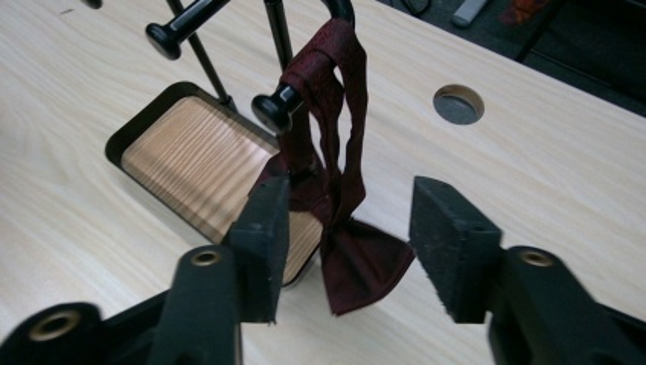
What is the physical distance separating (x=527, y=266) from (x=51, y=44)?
19.25 inches

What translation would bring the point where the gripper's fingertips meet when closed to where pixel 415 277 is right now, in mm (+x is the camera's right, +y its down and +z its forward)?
(63, 68, 145)

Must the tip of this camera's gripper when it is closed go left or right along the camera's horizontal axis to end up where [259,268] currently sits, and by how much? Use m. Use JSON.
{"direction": "left", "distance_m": 0.022}

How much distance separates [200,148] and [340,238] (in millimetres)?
173

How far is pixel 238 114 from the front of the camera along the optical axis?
0.965ft

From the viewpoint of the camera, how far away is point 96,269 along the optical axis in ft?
0.867

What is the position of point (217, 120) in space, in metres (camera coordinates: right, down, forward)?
(-0.098, -0.057, 0.309)

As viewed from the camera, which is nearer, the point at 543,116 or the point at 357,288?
the point at 357,288

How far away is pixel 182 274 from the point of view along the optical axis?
2.47 inches

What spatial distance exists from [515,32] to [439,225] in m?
1.459

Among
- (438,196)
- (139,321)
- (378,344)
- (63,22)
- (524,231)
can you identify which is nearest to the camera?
(139,321)

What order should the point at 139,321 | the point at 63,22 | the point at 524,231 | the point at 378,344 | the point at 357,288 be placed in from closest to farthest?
the point at 139,321 → the point at 357,288 → the point at 378,344 → the point at 524,231 → the point at 63,22

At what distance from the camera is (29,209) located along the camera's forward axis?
287 mm

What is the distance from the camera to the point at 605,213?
277 mm

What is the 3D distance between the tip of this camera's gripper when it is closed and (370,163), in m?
0.193

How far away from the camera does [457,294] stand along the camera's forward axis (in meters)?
0.074

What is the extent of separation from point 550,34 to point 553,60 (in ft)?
0.444

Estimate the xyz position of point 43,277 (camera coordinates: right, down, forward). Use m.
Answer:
(-0.223, 0.076, 0.262)

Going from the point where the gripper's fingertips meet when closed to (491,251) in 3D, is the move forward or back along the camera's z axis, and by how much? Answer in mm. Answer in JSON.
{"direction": "back", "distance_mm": 42}

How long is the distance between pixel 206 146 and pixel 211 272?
0.833 ft

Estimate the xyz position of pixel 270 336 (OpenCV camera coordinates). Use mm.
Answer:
(-38, 113, 241)

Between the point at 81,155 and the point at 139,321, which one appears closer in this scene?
the point at 139,321

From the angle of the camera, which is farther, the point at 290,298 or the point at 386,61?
the point at 386,61

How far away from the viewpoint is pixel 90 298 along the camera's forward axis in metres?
0.255

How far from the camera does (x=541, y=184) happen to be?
0.289m

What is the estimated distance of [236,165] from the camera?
0.291 m

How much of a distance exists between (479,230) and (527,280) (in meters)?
0.013
